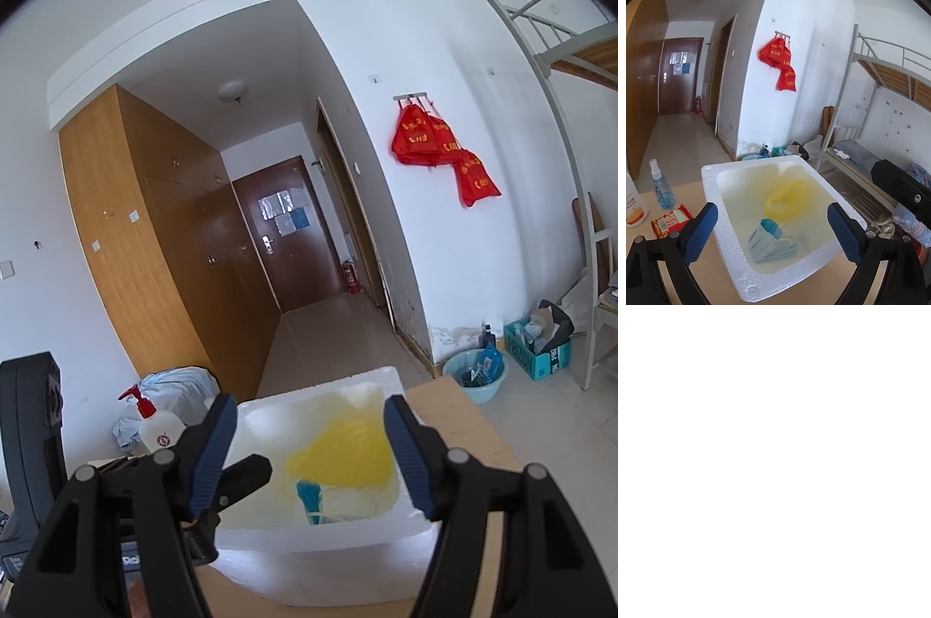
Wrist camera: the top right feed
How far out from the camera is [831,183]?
5.317 feet

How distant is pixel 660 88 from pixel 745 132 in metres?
2.91

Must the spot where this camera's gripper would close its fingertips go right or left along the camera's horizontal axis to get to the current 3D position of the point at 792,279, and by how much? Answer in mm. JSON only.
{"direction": "right", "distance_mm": 19}

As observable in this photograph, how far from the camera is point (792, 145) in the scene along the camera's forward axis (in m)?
1.97

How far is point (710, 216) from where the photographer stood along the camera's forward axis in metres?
0.09

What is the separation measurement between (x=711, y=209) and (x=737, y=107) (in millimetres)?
1519

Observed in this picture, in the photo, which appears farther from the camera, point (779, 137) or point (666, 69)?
point (666, 69)

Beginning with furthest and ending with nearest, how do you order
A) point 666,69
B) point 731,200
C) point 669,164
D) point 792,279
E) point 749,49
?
point 666,69 → point 669,164 → point 749,49 → point 731,200 → point 792,279

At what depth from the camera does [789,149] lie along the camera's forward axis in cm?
193.8

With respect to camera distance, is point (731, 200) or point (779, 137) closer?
point (731, 200)

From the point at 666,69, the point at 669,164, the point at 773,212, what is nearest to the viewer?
the point at 773,212

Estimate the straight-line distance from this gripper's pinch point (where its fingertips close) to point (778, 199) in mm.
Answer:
110

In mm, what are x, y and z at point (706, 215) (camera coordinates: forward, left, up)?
(82, 49, -42)

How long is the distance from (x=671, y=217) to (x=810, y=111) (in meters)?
2.06

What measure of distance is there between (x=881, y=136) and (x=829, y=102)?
0.98 m

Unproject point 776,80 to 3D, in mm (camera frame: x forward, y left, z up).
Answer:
(1440, 12, 786)

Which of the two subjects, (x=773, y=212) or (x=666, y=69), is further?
(x=666, y=69)

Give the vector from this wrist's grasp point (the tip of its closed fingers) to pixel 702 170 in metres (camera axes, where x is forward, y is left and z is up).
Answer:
(0.049, 0.098, 0.022)

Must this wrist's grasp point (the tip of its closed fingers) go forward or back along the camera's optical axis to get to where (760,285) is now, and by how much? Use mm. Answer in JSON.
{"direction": "back", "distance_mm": 52}

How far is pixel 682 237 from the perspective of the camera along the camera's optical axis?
5.7 cm

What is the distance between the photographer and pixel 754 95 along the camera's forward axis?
139.7cm

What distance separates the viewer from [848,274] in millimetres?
203

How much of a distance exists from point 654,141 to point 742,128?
5.400 feet

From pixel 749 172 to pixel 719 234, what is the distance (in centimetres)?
11.4

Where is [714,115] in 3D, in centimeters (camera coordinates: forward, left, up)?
(260.2, 125.8, 74.7)

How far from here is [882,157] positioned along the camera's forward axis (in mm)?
1701

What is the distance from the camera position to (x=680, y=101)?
289.5 centimetres
